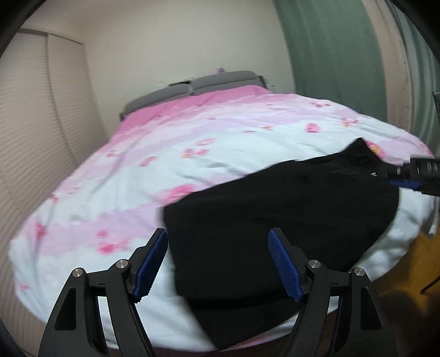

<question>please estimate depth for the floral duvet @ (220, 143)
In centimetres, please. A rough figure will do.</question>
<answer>49 cm</answer>
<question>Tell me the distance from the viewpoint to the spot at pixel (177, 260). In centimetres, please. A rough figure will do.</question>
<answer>23 cm</answer>
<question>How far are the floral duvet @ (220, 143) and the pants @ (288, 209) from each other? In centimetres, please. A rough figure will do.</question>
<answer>31 cm</answer>
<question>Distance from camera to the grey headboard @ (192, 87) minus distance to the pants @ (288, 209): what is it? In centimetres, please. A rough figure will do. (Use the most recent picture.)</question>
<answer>157 cm</answer>
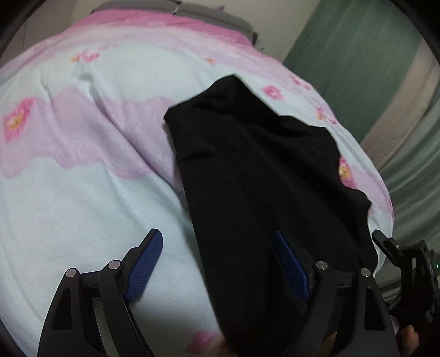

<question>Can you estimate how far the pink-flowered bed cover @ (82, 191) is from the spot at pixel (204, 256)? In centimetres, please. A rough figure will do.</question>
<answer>10 cm</answer>
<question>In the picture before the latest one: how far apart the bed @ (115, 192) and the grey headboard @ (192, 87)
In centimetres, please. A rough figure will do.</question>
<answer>186 cm</answer>
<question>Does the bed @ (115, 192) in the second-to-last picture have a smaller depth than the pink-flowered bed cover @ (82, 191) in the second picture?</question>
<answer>nope</answer>
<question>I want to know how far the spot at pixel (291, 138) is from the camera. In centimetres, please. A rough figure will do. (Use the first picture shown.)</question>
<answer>47 cm</answer>
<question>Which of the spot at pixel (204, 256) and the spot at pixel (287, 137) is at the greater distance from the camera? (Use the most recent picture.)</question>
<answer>the spot at pixel (287, 137)</answer>
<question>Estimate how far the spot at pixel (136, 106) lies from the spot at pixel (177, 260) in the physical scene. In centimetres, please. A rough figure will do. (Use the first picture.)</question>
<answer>208 cm</answer>
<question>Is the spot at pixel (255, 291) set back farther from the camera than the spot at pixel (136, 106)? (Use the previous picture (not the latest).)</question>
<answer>nope</answer>
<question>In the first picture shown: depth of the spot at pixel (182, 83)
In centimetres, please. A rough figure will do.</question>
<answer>182 cm</answer>
